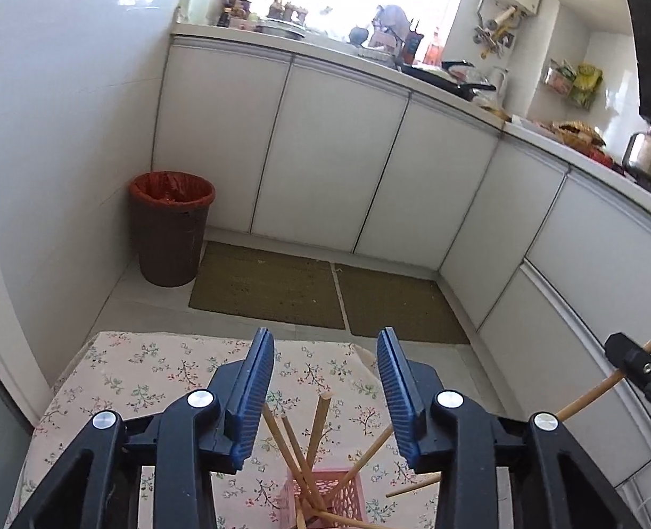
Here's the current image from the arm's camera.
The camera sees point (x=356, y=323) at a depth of 109 cm.
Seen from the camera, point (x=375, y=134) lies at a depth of 104 cm.
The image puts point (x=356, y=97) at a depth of 96 cm.
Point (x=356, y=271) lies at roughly 136 cm from the camera.
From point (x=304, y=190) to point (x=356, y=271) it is 42 cm.
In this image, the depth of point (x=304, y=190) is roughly 113 cm.
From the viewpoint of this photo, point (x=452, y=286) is 128 cm away.
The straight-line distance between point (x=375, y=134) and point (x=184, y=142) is 64 cm.
